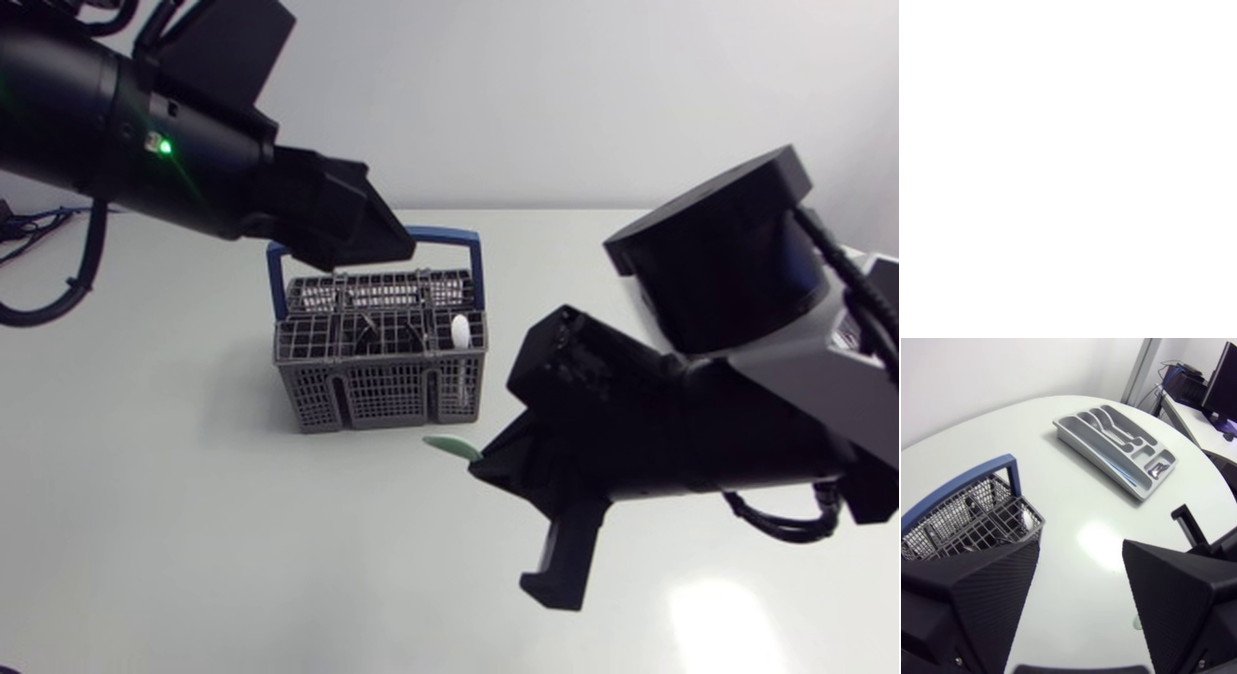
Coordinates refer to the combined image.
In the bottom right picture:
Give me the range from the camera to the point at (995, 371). Looks like 58.5 centimeters.
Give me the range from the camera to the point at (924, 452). Looks like 51.7 centimeters.
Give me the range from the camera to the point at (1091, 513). Looks like 50.1 centimeters.
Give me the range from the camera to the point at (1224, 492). Looks like 65.9 centimeters.
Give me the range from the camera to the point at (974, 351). Looks like 46.9 centimeters.
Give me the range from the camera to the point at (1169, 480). Looks like 63.0 centimeters.
